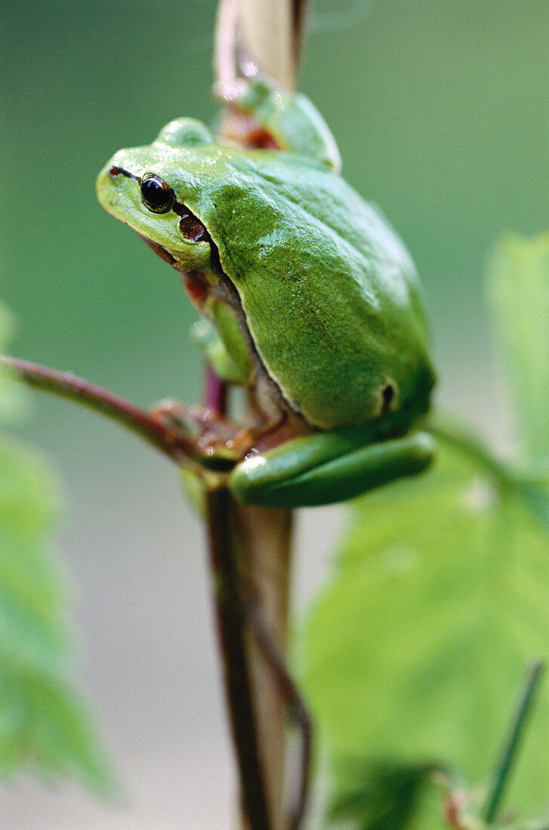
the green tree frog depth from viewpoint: 11.9 centimetres
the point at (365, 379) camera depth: 12.1 centimetres
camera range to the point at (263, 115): 12.8 centimetres
